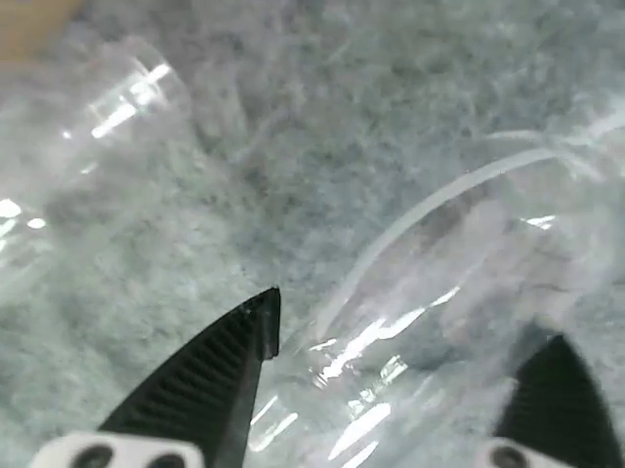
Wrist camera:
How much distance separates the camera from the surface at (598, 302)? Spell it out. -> One hundred twenty-eight millimetres.
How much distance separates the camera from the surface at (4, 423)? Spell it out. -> One hundred fifty-seven millimetres.
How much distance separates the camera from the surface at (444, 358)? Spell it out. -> One hundred thirty-six millimetres.
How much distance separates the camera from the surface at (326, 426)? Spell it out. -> One hundred forty-five millimetres.
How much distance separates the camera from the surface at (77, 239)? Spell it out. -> One hundred thirty-one millimetres.
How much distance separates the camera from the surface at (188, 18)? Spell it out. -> One hundred ten millimetres.
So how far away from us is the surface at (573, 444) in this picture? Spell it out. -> Eighty-one millimetres.
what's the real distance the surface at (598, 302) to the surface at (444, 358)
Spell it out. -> Forty-seven millimetres.
